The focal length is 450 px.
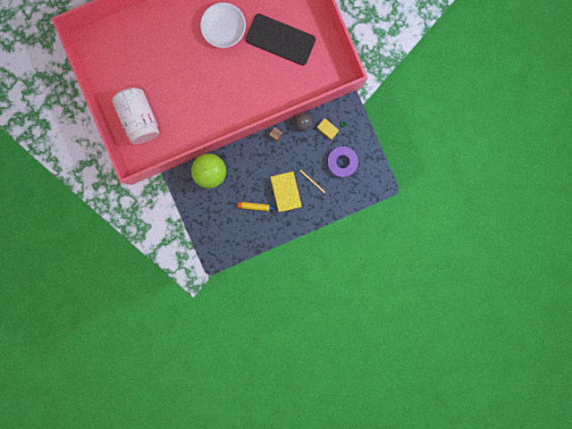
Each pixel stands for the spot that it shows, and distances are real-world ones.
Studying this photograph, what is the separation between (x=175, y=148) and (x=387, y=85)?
0.947 metres

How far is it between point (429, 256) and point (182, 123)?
1059mm

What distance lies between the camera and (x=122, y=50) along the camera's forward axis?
3.527 feet

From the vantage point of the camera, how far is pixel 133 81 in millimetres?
1074

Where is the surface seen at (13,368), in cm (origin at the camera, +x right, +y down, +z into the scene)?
(-102.2, 57.9, 168.5)

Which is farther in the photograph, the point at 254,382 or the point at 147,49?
the point at 254,382

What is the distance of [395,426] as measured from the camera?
167.8 cm

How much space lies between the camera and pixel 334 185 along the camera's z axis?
1072mm

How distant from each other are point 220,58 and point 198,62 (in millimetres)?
52

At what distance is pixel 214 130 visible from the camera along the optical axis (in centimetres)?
107.3

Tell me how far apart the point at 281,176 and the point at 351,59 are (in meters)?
0.317

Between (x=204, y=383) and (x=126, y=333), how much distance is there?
34.7 cm

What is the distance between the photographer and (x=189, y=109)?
1.074 meters

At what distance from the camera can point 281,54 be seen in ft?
3.494

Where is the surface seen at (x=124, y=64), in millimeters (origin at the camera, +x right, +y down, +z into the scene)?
(-387, -359, 1075)

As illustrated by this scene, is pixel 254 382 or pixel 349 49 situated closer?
pixel 349 49

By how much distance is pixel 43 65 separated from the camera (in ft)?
3.539

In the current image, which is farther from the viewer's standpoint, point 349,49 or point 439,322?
point 439,322

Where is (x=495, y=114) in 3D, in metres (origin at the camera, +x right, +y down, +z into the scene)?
(0.786, -0.374, 1.681)

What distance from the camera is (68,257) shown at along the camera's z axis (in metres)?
1.686

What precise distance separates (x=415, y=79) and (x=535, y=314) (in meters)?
0.986
